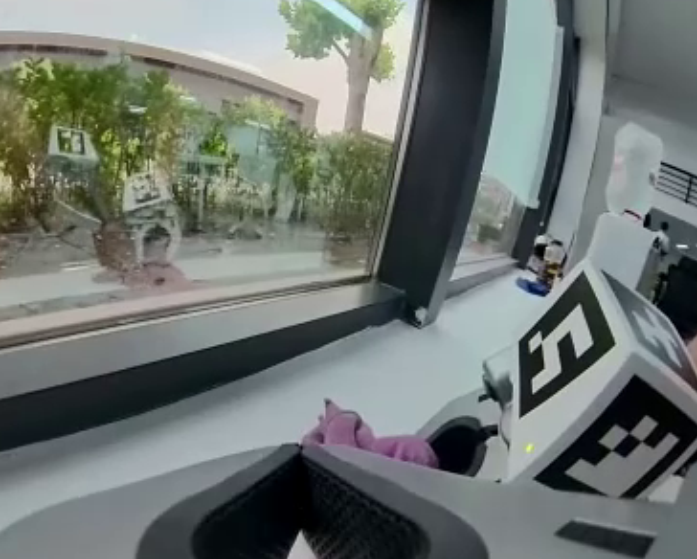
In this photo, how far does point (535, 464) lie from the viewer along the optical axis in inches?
3.18

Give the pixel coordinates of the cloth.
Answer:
[360,437]

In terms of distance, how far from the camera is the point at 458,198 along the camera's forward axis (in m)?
0.45

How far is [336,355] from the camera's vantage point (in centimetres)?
36.7

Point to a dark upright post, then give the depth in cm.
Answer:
(447, 106), 43.8 cm

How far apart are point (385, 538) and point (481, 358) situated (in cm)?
46.3

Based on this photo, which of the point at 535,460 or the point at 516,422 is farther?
the point at 516,422

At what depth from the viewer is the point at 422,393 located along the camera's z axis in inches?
13.40

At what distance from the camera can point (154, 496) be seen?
5.2 cm

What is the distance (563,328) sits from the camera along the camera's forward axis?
0.11m

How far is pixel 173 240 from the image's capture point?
0.870 feet

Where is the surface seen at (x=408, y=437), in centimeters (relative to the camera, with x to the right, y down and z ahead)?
(4.2, 10.2, 17.5)

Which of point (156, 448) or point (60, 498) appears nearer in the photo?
point (60, 498)

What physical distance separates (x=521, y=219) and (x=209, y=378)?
1959 mm

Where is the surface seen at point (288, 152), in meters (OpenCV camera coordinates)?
(-0.071, -0.161, 0.345)

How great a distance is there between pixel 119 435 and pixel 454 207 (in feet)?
1.67

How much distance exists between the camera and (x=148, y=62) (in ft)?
0.63

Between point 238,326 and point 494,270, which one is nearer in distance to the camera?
point 238,326

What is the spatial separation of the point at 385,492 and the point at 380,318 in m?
0.41
